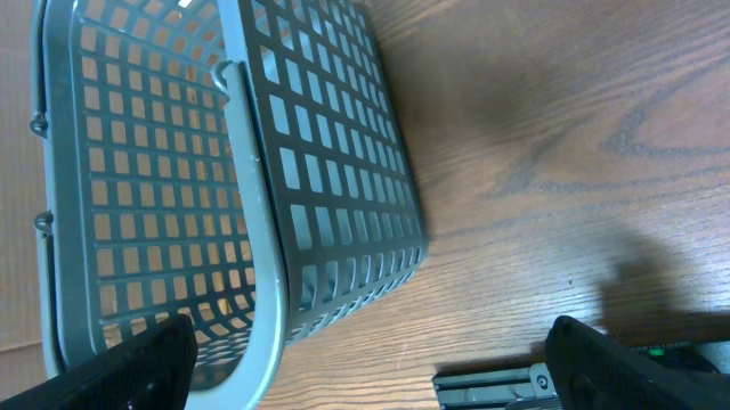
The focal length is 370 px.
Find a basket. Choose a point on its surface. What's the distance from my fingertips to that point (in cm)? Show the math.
Where the fingertips would meet: pixel (363, 336), depth ≈ 9.5 cm
Basket: pixel (234, 220), depth ≈ 42.5 cm
Ahead = object depth - fingertip depth = 42.5 - 9.5 = 33.0 cm
Right of the fingertips ≈ -15.2 cm
Down from the fingertips ≈ -1.7 cm
Total distance = √(ahead² + right² + down²) = √(33.0² + (-15.2)² + (-1.7)²) = 36.4 cm
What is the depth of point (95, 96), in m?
0.324
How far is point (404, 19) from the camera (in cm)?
44.5
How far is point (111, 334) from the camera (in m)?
0.277
